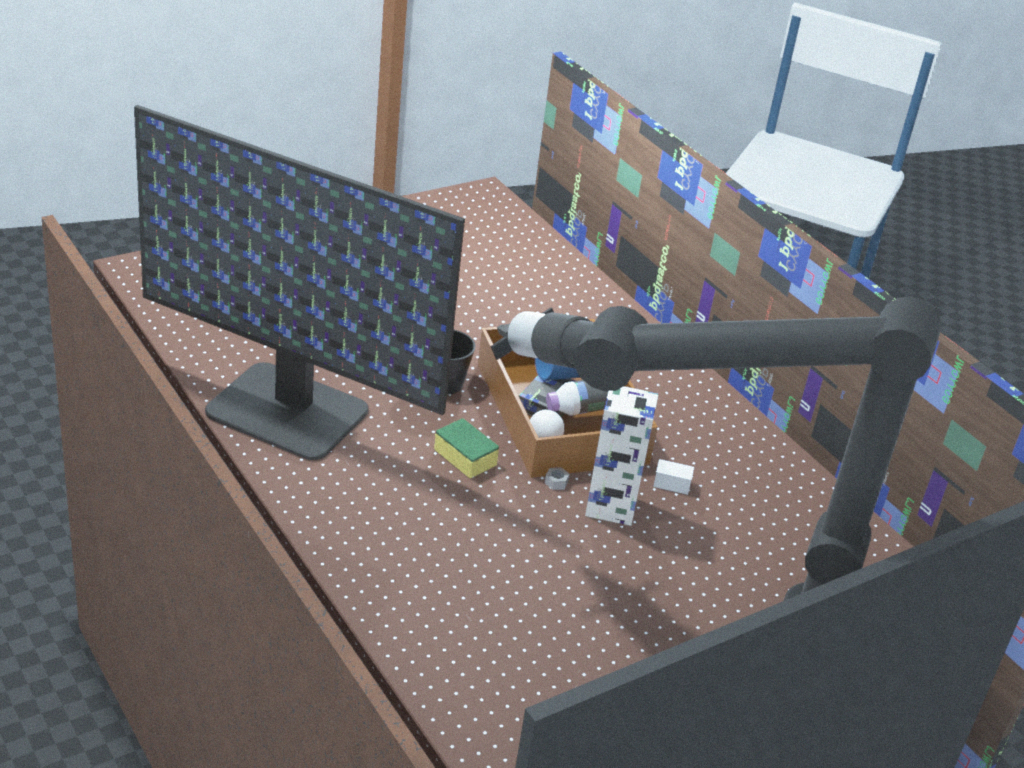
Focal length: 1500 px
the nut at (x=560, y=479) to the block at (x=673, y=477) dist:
18 cm.
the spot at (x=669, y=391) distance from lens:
254 cm.
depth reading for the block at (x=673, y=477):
231 cm.
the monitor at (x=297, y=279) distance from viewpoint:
222 cm.
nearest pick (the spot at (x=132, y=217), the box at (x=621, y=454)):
The box at (x=621, y=454).
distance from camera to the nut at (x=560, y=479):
229 cm.
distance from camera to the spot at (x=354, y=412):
238 cm.
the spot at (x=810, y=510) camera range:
232 cm.
